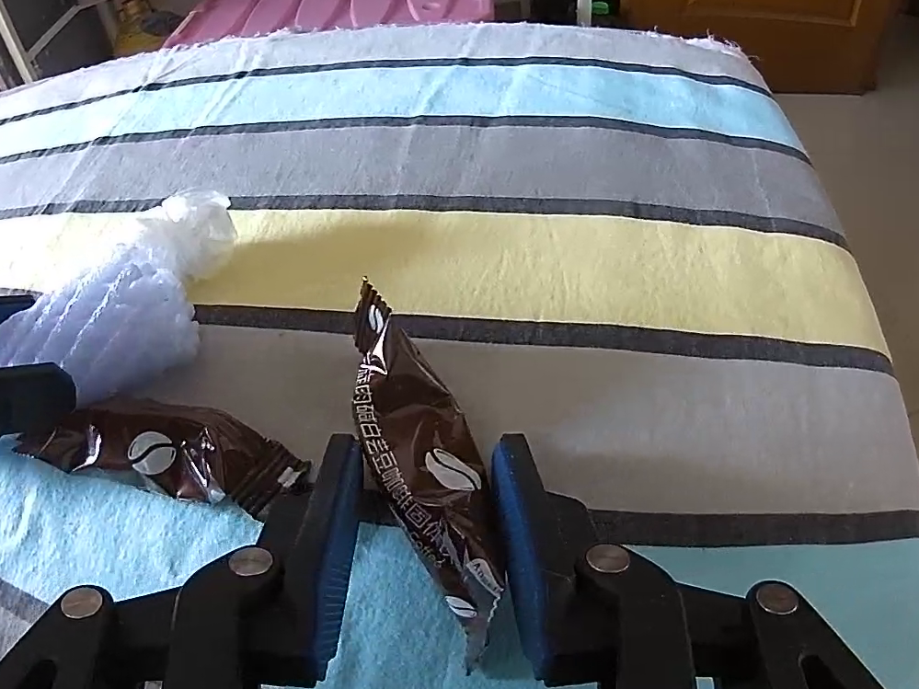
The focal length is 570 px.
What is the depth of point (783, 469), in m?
0.116
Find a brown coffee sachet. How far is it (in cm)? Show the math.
Location: (413, 431)
Edges: (382, 492), (476, 446)
Size in the image = sqrt((476 - 382)^2 + (492 - 446)^2) = 105 px
Real size ≈ 2.3 cm
Distance = focal length * real size / size in the image = 570 * 2.3 / 105 = 12.5 cm
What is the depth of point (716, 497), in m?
0.115
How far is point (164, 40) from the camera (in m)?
1.022
